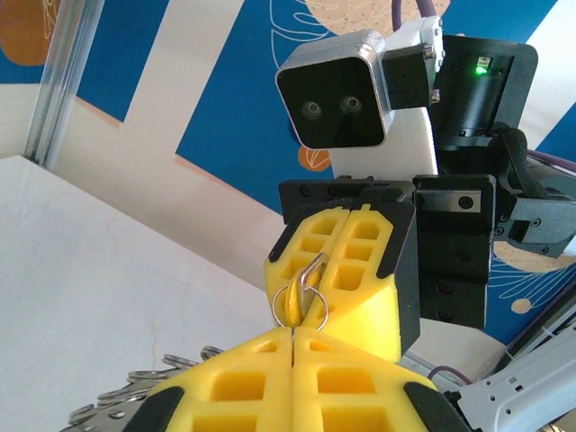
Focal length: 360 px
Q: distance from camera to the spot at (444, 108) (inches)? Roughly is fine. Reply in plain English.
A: Approximately 8 inches.
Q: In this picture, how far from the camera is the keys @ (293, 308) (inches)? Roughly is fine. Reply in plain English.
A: Close to 5 inches.
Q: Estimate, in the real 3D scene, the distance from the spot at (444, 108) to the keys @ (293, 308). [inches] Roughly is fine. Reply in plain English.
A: My estimate is 6 inches.
